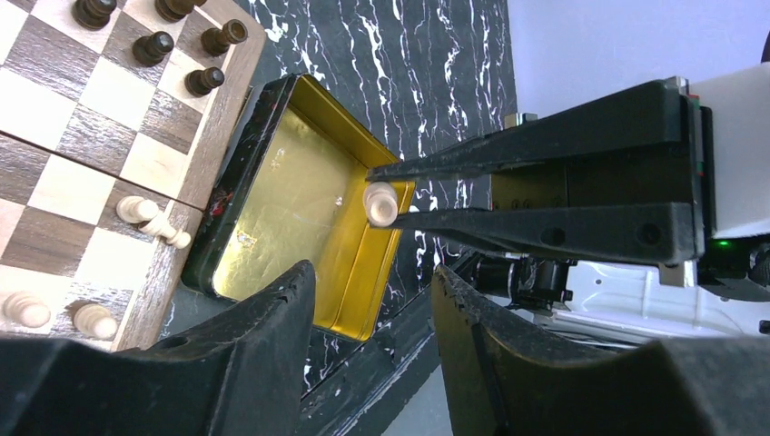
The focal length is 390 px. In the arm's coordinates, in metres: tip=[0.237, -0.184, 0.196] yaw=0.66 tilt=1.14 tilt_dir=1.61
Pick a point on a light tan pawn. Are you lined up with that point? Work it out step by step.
Light tan pawn: pixel (24, 308)
Where the gripper would land if lowered vertically: (188, 243)
Offset right in the picture ≈ -0.078 m
Offset up in the picture ≈ -0.023 m
Picture right, in the arm's axes = (cos(yaw), sin(yaw)) = (cos(0.66), sin(0.66)) = (0.790, 0.613)
Picture up, in the arm's axes = (-sin(yaw), cos(yaw)) = (-0.613, 0.790)
Move = offset right × picture right + offset up × picture up = -0.078 × (0.790, 0.613) + (-0.023) × (-0.613, 0.790) = (-0.048, -0.066) m
Target = tip + move = (0.237, -0.184) + (-0.048, -0.066) = (0.189, -0.250) m
Length of the move = √((-0.048)² + (-0.066)²) = 0.082 m
Lined up (within 0.02 m)? 0.082 ≥ 0.02, so no
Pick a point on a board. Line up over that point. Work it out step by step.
Board: pixel (108, 111)
Where the gripper would land if lowered vertically: (188, 243)
Offset right in the picture ≈ -0.038 m
Offset up in the picture ≈ 0.075 m
Picture right, in the arm's axes = (cos(yaw), sin(yaw)) = (cos(0.66), sin(0.66)) = (0.790, 0.613)
Picture up, in the arm's axes = (-sin(yaw), cos(yaw)) = (-0.613, 0.790)
Move = offset right × picture right + offset up × picture up = -0.038 × (0.790, 0.613) + 0.075 × (-0.613, 0.790) = (-0.076, 0.036) m
Target = tip + move = (0.237, -0.184) + (-0.076, 0.036) = (0.161, -0.148) m
Length of the move = √((-0.076)² + 0.036²) = 0.084 m
Lined up already (within 0.02 m)? 0.084 ≥ 0.02, so no
